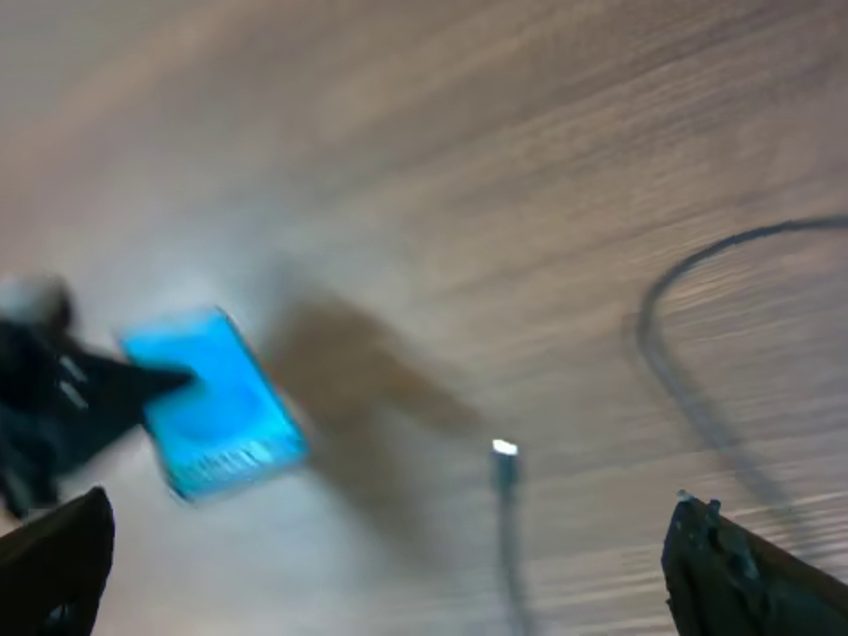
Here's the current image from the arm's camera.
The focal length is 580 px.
<question>Distance the end effector must still advance to come level with the phone?
[1] 12cm
[2] 7cm
[3] 4cm
[4] 19cm</question>
<answer>4</answer>
<question>What lateral offset separates the phone from the gripper's fingertips?
[1] left by 10cm
[2] right by 10cm</question>
<answer>1</answer>
